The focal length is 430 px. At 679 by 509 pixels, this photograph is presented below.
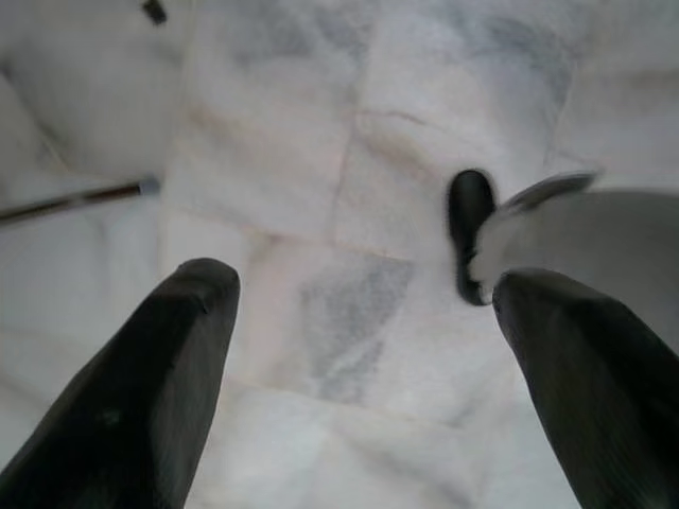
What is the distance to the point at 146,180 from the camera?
0.642m

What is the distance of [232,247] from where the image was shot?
64.1cm

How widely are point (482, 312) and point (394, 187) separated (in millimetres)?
221

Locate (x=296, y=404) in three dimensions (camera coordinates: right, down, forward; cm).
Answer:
(-7.1, 23.9, 67.3)

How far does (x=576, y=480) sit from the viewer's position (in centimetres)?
7.6

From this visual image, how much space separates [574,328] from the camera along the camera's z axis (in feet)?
0.231

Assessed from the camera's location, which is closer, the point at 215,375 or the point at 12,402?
the point at 215,375

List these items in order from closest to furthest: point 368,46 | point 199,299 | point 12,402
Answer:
point 199,299 → point 368,46 → point 12,402

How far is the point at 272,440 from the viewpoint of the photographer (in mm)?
689

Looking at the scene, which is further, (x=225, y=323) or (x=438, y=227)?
(x=438, y=227)

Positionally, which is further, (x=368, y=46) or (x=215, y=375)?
(x=368, y=46)

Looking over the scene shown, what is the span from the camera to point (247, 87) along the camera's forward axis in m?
0.602

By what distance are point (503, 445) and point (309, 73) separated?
622 millimetres

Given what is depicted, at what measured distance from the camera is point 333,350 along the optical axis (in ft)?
2.134

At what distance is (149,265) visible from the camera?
668mm

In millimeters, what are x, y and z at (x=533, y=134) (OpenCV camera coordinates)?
(258, -160, 573)

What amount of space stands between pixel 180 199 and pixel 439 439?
1.770ft

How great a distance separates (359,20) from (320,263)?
0.338 meters

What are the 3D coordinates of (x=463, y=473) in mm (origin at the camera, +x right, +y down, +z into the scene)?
(191, 347, 667)

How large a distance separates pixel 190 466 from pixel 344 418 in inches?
25.10

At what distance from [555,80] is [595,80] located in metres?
0.051

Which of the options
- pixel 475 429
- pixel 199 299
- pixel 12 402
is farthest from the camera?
pixel 12 402

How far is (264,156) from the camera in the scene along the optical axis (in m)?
0.615
